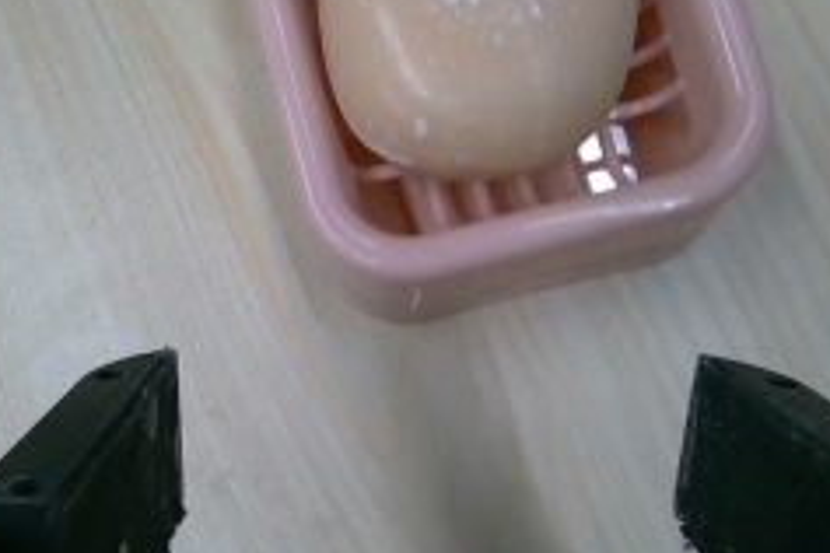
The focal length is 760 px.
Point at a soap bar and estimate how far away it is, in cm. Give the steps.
Position in the image: (474, 12)
Opposite edges: (323, 50), (628, 50)
Span in the image = 628 − 323 = 305 px
Actual span ≈ 5.2 cm
Depth = focal length × actual span / span in the image = 760 × 5.2 / 305 = 13.0 cm
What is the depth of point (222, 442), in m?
0.162
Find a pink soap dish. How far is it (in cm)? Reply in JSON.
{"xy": [432, 246], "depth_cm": 13.0}
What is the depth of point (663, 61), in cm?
14.6
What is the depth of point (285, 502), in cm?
16.0
